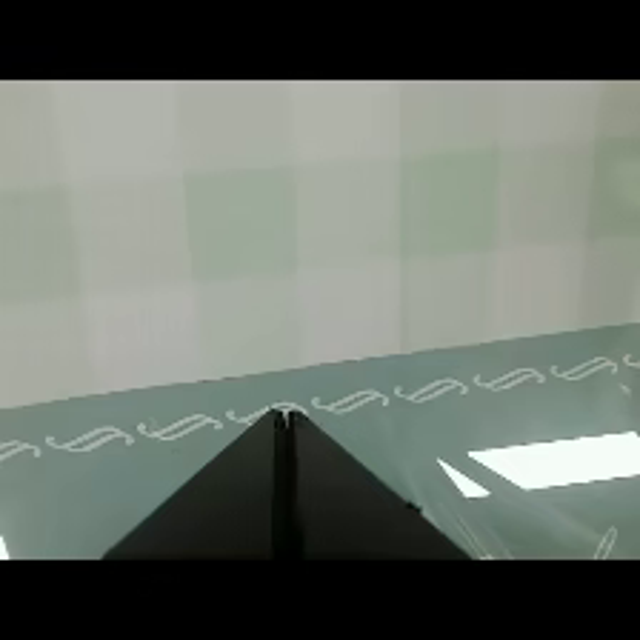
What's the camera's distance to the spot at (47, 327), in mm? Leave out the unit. 251
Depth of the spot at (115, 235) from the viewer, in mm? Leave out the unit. 245
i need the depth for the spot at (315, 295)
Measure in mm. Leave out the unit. 268
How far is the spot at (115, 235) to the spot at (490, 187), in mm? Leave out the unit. 143
